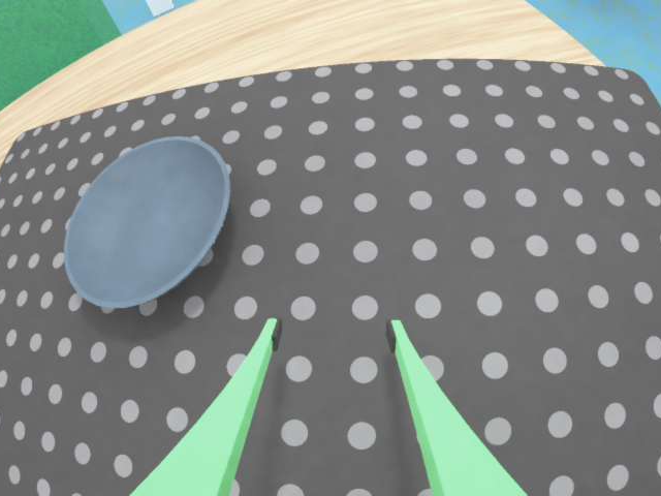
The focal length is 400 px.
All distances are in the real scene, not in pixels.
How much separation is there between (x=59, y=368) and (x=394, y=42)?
1.084ft

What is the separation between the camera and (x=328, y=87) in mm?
268

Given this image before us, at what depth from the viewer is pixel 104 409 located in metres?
0.182

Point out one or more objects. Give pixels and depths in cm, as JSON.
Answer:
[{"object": "bowl", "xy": [147, 221], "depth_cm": 23.1}]

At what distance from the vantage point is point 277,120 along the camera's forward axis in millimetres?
259

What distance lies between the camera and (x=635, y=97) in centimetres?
22.7

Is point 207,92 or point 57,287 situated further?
point 207,92

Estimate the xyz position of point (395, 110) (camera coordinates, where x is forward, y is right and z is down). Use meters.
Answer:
(0.247, 0.042, -0.089)

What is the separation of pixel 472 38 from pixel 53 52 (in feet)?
3.936

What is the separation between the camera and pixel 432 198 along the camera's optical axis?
0.211m

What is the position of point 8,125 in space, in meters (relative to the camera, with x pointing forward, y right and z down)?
(0.354, -0.383, -0.146)

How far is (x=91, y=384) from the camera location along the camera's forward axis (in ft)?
0.622

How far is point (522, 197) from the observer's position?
0.666 feet

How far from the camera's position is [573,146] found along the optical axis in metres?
0.214

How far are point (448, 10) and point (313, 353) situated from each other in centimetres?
30.6

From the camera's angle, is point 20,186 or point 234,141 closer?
point 234,141

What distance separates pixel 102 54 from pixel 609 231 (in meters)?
0.507
